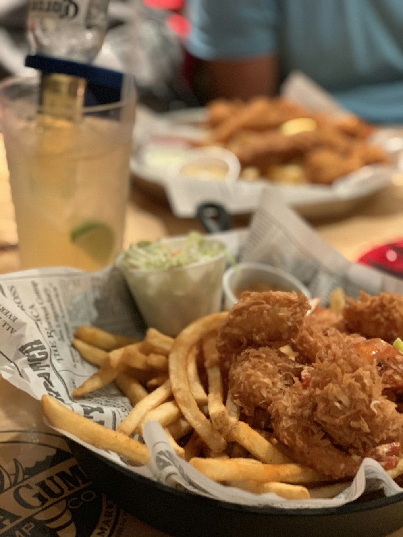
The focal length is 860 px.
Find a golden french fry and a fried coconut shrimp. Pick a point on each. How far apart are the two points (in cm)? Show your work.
Golden french fry: pixel (183, 380), depth ≈ 49.8 cm
Fried coconut shrimp: pixel (262, 321), depth ≈ 49.4 cm
Offset in the image plane ≈ 5.7 cm
Depth offset = 49.8 − 49.4 = 0.4 cm
Straight-line distance = √(offset in the image plane² + depth offset²) = √(5.7² + 0.4²) = 5.7 cm
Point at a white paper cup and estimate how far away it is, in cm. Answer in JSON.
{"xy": [177, 290], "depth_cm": 57.8}
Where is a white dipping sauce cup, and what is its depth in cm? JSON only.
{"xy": [254, 276], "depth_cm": 63.6}
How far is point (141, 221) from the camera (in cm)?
80.7
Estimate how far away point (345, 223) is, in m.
0.818
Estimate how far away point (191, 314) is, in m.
0.593
